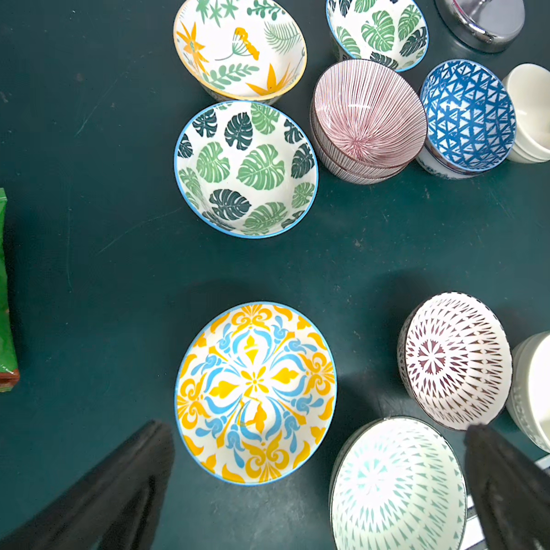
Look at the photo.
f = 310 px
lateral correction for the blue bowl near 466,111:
Right.
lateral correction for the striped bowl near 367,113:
Right.
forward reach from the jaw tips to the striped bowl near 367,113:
30.2 cm.
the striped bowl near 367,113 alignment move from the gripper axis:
5.3 cm to the right / 7.6 cm up.
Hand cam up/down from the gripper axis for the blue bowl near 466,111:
Up.
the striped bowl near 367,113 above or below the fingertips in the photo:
Above.
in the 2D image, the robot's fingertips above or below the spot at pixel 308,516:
Above.
